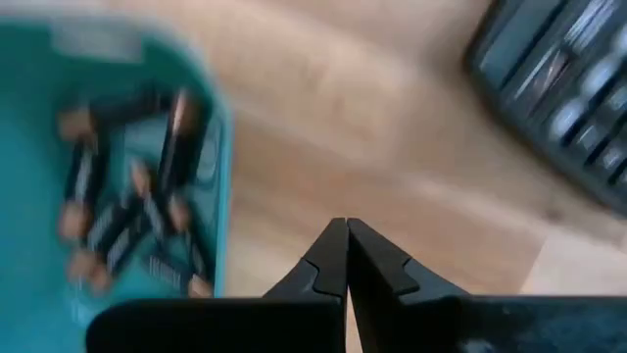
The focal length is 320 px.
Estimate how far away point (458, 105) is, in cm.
17.3
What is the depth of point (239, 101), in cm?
17.1
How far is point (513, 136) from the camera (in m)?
0.17
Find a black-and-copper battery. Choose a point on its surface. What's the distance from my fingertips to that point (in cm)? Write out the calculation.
Where the fingertips would meet: pixel (352, 232), depth ~ 10.9 cm
Black-and-copper battery: pixel (90, 157), depth ~ 17.0 cm
Ahead = object depth - fingertip depth = 17.0 - 10.9 = 6.1 cm
Right of the fingertips ~ -13.4 cm
Down from the fingertips ~ -2.9 cm
Distance = sqrt(ahead**2 + right**2 + down**2) = sqrt(6.1**2 + (-13.4)**2 + (-2.9)**2) = 15.0 cm
